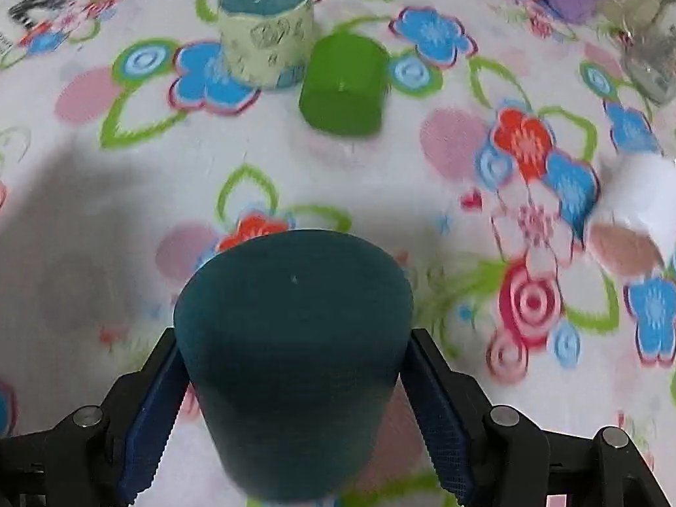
[request] How wide do my fingers need to spread to hold the green cup at pixel (342, 83) (mm)? Format: JSON
[reply] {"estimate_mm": 49}
[request] The pale patterned cup at pixel (267, 32) and the flowered tablecloth at pixel (104, 205): distance (mm)? Format: JSON
[reply] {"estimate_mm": 144}
[request] Camera-to-pale patterned cup at pixel (267, 32) range (mm)? Format: JSON
[reply] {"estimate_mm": 218}
[request] Tell which is farther away: the dark teal cup at pixel (293, 348) or the white cup at pixel (639, 212). Format: JSON
[reply] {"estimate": "white cup"}
